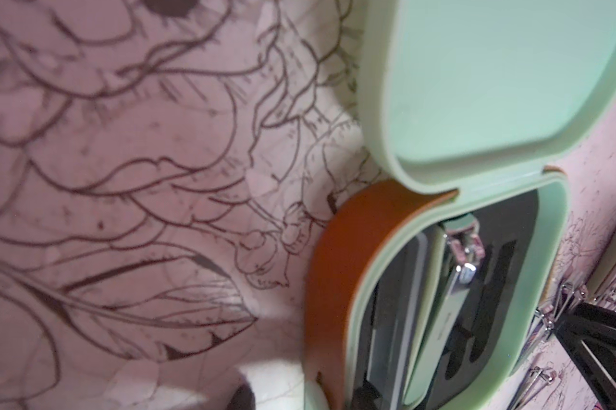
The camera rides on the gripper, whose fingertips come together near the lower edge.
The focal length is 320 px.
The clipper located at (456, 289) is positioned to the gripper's right.
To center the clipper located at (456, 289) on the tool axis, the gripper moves 49 mm right and 25 mm up.
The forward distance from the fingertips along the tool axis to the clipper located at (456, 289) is 20 mm.
